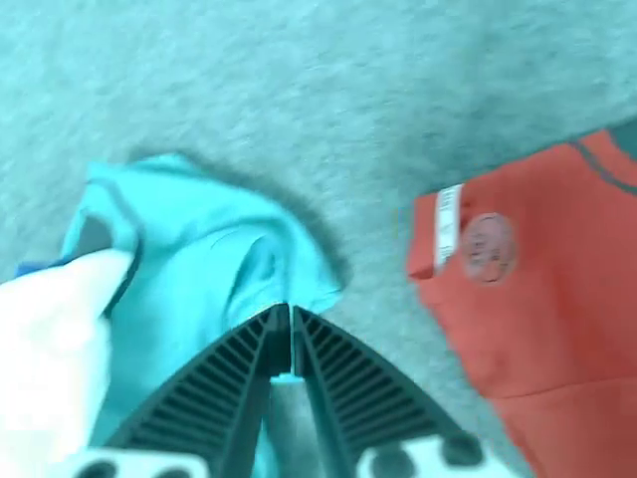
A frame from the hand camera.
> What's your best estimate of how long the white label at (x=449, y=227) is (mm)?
approximately 43 mm
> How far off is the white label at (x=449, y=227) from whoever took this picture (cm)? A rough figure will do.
approximately 24 cm
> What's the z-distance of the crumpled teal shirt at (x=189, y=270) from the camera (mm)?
approximately 239 mm
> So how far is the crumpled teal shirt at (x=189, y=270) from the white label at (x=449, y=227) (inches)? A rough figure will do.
approximately 6 in
